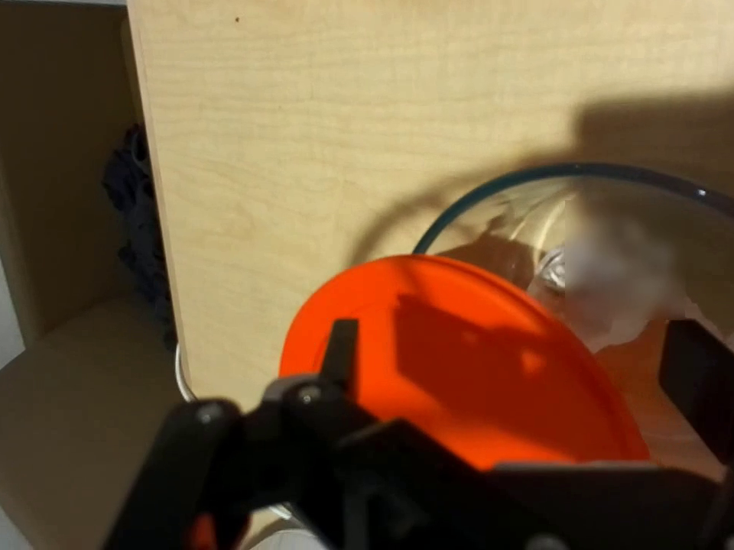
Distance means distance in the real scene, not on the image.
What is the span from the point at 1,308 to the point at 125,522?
1.206 meters

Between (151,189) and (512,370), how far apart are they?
2.867 ft

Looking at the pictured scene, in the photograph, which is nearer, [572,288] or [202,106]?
[572,288]

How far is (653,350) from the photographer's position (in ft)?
0.717

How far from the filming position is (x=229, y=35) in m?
0.335

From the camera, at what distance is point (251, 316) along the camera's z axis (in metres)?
0.409

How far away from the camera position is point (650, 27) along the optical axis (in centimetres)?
18.8

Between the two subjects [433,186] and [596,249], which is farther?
[433,186]

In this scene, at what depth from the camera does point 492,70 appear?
0.756 feet

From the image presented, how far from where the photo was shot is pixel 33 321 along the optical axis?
3.482 ft

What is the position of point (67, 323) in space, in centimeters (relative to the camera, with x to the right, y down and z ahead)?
(-55.2, 9.0, 108.2)

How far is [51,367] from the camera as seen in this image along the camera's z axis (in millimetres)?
996

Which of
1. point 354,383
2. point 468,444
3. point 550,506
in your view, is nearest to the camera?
point 550,506

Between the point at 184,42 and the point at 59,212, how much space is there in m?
0.804

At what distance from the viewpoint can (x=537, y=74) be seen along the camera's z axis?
0.219 m

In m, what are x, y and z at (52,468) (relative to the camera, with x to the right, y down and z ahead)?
(-0.442, 0.274, 0.824)

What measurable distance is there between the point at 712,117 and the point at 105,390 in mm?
928

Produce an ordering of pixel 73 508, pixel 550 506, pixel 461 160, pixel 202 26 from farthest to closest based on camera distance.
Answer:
1. pixel 73 508
2. pixel 202 26
3. pixel 461 160
4. pixel 550 506

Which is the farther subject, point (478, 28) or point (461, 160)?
point (461, 160)

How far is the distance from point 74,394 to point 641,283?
929 mm

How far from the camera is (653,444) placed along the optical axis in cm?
23.0

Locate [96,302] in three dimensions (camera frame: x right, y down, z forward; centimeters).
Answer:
(-51.7, 5.4, 111.8)

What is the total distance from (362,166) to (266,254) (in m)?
0.110
